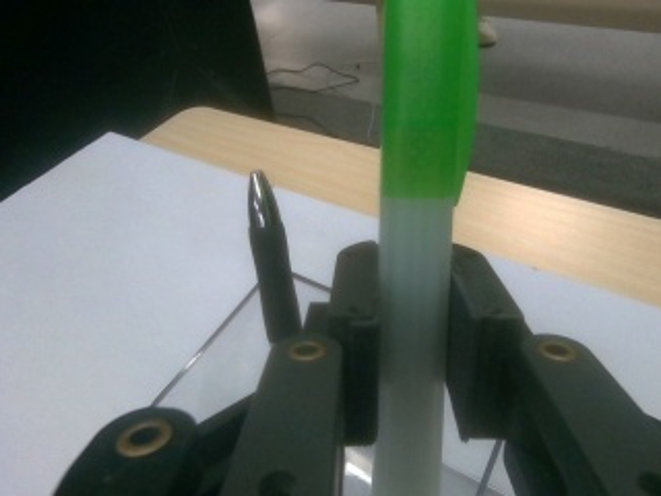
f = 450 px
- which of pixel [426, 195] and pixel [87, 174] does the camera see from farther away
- Looking at pixel [426, 195] and pixel [87, 174], the one further back is pixel [87, 174].
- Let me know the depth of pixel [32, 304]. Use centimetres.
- Judging by eye, pixel [32, 304] is 30 cm from the camera.
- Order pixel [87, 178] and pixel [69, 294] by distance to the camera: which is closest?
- Depth-wise, of pixel [87, 178] and pixel [69, 294], the nearer is pixel [69, 294].
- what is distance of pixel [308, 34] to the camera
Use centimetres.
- In camera coordinates, pixel [308, 34] has a depth of 238 cm.
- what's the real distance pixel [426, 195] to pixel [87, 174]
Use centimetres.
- A straight line from pixel [426, 195] to pixel [87, 174] would be 39 cm long.
